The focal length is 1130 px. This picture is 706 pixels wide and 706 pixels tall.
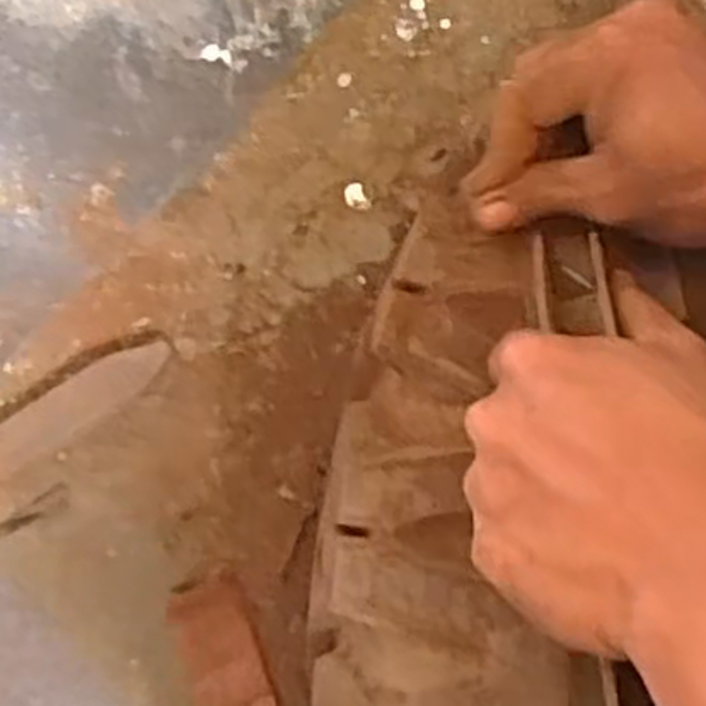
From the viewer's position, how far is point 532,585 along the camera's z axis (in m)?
0.358

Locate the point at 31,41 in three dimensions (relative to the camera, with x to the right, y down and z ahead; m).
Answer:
(-0.201, -0.196, 0.707)

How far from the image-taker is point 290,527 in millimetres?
645

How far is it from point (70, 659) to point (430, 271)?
1.019ft

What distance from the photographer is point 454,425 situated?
46.2 cm

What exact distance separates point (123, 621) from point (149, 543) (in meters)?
0.041

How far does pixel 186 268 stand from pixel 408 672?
0.311 m

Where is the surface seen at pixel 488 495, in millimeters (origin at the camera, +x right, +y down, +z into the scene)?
(44, 44, 370)

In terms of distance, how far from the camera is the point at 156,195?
0.686 metres

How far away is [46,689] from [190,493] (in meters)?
0.119

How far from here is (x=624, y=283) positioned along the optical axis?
1.377 ft

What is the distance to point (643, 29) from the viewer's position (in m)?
0.406

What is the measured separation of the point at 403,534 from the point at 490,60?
35.0 cm

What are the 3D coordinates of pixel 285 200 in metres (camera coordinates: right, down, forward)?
(-0.040, -0.093, 0.682)

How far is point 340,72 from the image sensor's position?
2.272ft

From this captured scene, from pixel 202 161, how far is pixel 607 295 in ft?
1.127

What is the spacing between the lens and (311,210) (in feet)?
2.238

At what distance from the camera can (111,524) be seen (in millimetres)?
654
